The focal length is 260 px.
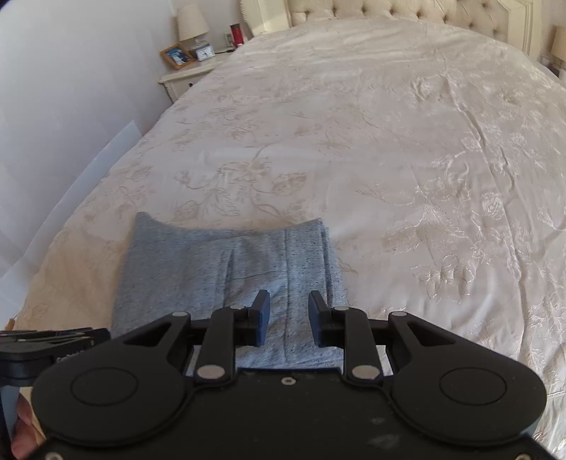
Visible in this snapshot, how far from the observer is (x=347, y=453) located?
0.034 metres

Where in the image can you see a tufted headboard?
(389, 11)

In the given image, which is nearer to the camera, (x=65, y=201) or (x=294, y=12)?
(x=65, y=201)

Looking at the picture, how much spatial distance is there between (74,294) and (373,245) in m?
0.490

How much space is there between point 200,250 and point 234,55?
1079 millimetres

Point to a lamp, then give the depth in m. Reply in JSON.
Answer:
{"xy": [191, 25], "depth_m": 1.160}

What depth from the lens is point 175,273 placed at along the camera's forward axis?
1.033 feet

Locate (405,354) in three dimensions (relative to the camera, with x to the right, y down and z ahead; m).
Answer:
(0.034, 0.036, 0.066)

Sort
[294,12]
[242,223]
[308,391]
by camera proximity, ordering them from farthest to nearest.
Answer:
[294,12]
[242,223]
[308,391]

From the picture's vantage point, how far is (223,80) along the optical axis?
2.658 feet

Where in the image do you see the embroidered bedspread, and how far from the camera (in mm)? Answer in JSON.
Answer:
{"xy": [389, 141], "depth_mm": 457}

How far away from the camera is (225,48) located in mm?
1338

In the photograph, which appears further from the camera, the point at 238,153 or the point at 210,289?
the point at 238,153

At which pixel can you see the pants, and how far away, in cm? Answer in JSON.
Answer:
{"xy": [212, 268], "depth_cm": 30.2}

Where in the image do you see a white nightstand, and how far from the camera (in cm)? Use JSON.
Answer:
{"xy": [184, 78], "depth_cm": 126.9}

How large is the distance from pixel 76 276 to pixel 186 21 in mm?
1571

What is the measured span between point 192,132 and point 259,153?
0.741ft

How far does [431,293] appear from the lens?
10.90 inches

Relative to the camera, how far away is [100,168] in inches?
41.28

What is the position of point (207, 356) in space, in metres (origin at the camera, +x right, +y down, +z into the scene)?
(-0.022, 0.033, 0.062)

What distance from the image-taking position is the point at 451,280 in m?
0.281

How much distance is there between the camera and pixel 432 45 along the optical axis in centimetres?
80.0
